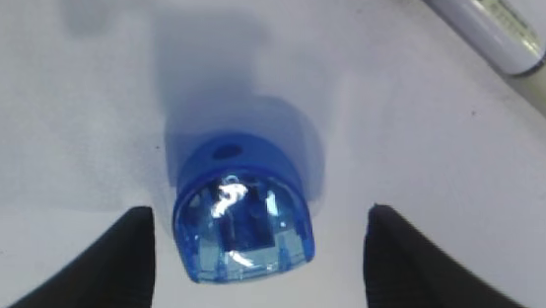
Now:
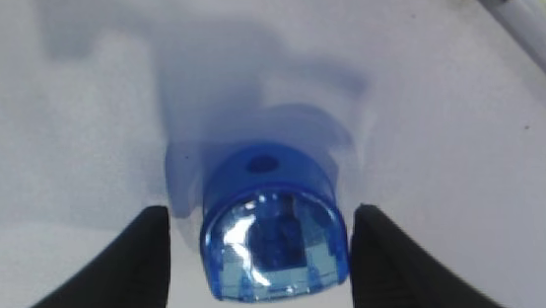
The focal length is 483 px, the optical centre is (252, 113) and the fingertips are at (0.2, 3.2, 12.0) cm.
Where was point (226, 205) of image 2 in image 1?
[194, 189]
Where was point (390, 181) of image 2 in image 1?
[359, 175]
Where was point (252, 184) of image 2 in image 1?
[218, 167]
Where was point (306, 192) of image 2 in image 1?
[269, 176]
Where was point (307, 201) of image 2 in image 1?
[270, 184]
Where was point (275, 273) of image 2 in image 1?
[247, 255]
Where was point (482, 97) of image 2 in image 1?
[431, 86]
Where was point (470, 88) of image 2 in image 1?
[419, 78]
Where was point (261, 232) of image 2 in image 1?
[231, 215]
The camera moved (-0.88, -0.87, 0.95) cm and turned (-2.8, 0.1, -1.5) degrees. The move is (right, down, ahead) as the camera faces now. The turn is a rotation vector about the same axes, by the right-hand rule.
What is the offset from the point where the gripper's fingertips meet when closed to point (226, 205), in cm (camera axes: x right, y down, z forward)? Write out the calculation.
Same point in image 1: (194, 189)
Lens distortion: small
Without the rotation = (194, 189) rotated by (2.8, -0.1, 1.5) degrees = (192, 163)
Disparity in y = 163 - 205 = -42 px
Pixels from centre = 163 - 113 = 50 px
Depth = (focal length * move down - pixels from centre * move ahead) / disparity = (483 * (-0.87) - 50 * 0.95) / (-42) = (-420.21 - 47.5) / (-42) = -467.71 / (-42) = 11.1 cm
Right of the camera = (x - centre x) * depth / focal length = (226 - 252) * 11.1 / 483 = -0.6 cm
Down from the camera = (y - centre y) * depth / focal length = (205 - 113) * 11.1 / 483 = 2.1 cm
Offset = (right, down, depth) - fingertips = (-0.6, 2.1, 11.1) - (0.2, 3.2, 12.0) = (-0.8, -1.1, -0.9) cm
If I closed now, would that point be between the fingertips? maybe
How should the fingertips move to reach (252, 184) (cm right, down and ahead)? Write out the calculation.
Same point in image 1: (218, 167)
Lens distortion: small
Without the rotation = (218, 167) rotated by (2.8, -0.1, 1.5) degrees = (216, 142)
Disparity in y = 142 - 184 = -42 px
Pixels from centre = 142 - 113 = 29 px
Depth = (focal length * move down - pixels from centre * move ahead) / disparity = (483 * (-0.87) - 29 * 0.95) / (-42) = (-420.21 - 27.55) / (-42) = -447.76 / (-42) = 10.7 cm
Right of the camera = (x - centre x) * depth / focal length = (252 - 252) * 10.7 / 483 = 0.0 cm
Down from the camera = (y - centre y) * depth / focal length = (184 - 113) * 10.7 / 483 = 1.6 cm
Offset = (right, down, depth) - fingertips = (0.0, 1.6, 10.7) - (0.2, 3.2, 12.0) = (-0.2, -1.6, -1.3) cm
If I closed now, would that point be between the fingertips? no
